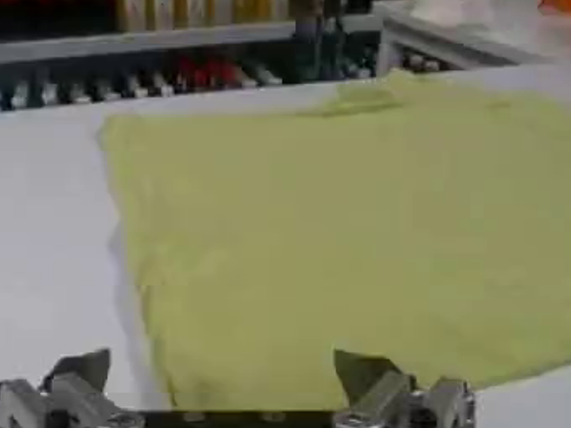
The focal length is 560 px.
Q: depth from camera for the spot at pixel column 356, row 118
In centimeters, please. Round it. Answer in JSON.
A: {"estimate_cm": 62}
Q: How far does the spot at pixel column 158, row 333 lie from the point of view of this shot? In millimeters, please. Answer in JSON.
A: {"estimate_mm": 298}
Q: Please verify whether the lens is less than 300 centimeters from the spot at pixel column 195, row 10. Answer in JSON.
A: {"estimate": true}
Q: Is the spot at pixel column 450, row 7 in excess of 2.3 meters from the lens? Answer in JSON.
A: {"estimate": false}
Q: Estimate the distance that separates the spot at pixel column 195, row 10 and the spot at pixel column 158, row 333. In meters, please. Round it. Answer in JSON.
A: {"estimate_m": 1.18}
